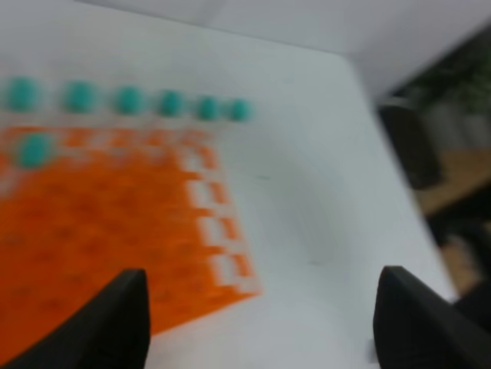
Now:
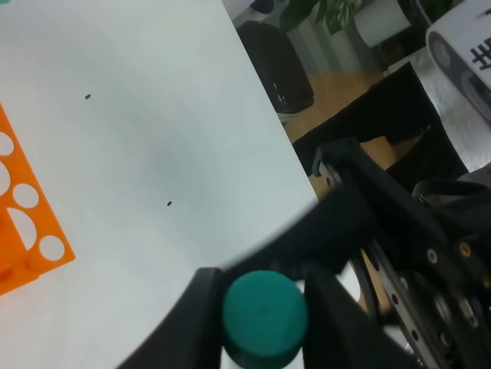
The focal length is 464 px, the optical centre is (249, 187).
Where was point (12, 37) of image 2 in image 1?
[216, 134]
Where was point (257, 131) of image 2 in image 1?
[392, 207]
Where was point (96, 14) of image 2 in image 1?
[268, 114]
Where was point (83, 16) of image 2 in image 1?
[260, 117]
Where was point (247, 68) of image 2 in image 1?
[383, 152]
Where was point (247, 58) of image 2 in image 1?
[384, 142]
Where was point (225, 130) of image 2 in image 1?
[364, 205]
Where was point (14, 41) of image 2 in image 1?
[217, 138]
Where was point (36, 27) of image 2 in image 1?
[230, 126]
